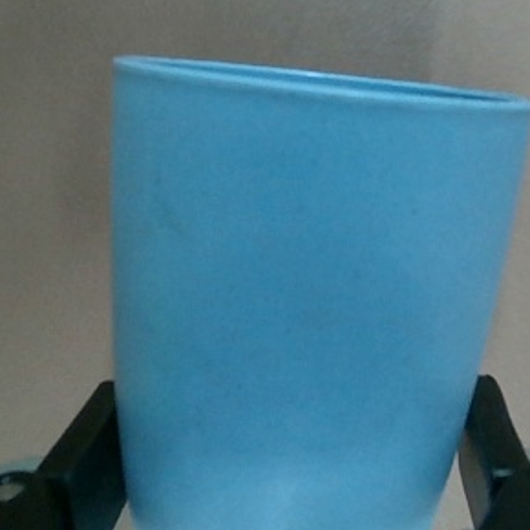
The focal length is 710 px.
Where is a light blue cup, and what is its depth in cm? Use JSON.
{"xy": [313, 222], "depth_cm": 10.5}
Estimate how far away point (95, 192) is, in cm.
20.8
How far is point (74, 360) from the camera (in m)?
0.204
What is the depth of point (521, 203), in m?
0.213
